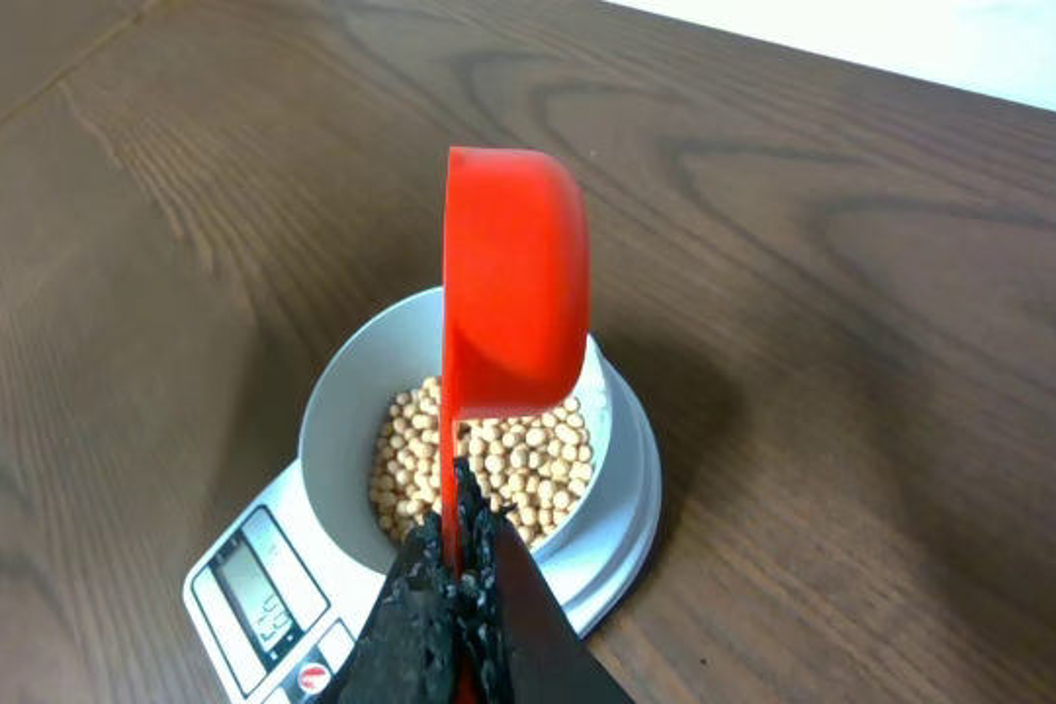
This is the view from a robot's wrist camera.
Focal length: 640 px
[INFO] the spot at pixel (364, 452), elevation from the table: 5.2 cm
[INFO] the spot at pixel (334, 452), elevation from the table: 6.7 cm
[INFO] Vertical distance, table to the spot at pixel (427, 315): 7.8 cm
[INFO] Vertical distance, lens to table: 27.7 cm
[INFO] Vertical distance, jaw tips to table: 18.5 cm
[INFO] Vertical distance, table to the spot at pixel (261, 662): 1.5 cm
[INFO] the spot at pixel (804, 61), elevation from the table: 0.0 cm
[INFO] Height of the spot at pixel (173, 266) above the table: 0.0 cm
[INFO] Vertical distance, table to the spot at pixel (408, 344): 6.8 cm
